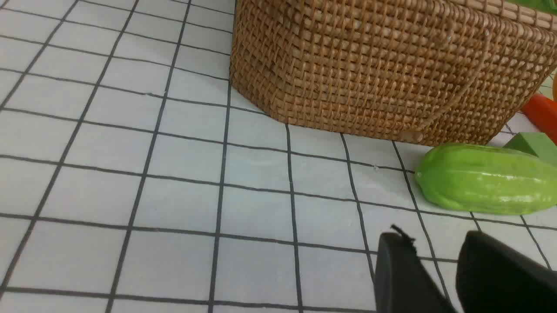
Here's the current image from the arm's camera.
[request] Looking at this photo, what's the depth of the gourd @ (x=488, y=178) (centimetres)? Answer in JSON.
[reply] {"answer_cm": 26.8}
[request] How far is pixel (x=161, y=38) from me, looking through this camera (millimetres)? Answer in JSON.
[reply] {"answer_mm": 357}
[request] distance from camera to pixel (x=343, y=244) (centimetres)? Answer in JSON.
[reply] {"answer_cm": 25.2}
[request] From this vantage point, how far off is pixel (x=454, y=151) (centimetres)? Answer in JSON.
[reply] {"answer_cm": 27.9}
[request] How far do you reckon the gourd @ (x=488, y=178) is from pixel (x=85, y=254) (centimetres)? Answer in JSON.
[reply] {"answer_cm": 25.2}
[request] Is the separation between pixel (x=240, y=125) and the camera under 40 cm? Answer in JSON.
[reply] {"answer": true}
